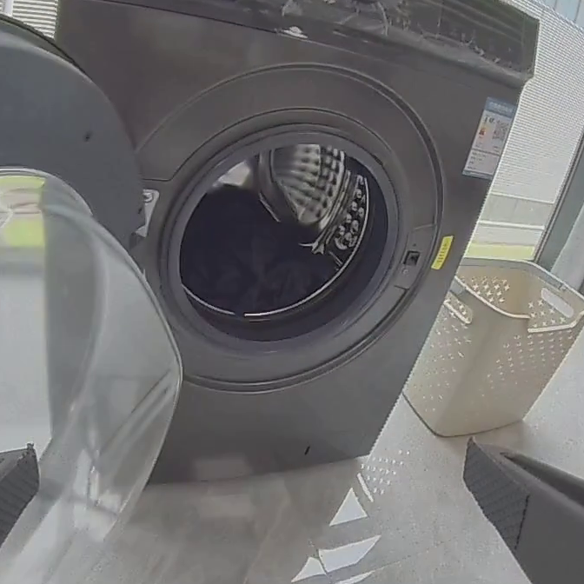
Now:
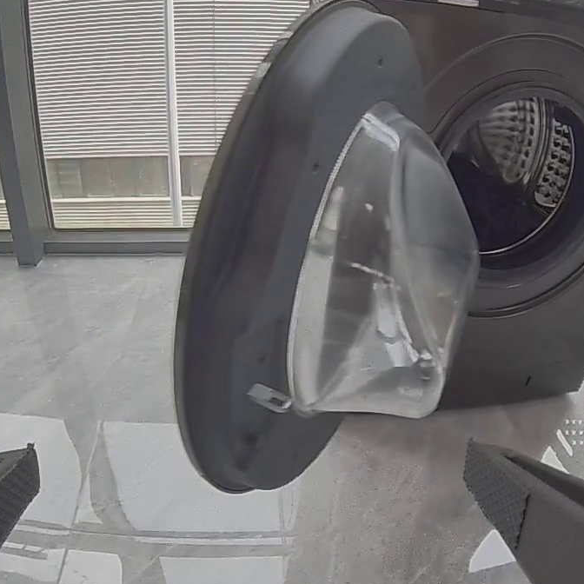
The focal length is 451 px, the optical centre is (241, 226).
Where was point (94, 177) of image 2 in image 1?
out of view
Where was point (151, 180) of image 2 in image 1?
out of view
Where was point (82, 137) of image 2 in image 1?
out of view
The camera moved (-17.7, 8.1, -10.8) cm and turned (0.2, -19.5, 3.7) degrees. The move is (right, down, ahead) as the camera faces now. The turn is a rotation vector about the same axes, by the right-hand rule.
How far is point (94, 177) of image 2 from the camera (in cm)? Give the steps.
Same point in image 1: out of view, so can't triangulate
Estimated depth ≈ 141.7 cm
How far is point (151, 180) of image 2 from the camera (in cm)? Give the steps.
Same point in image 1: out of view, so can't triangulate
Estimated depth ≈ 142.8 cm
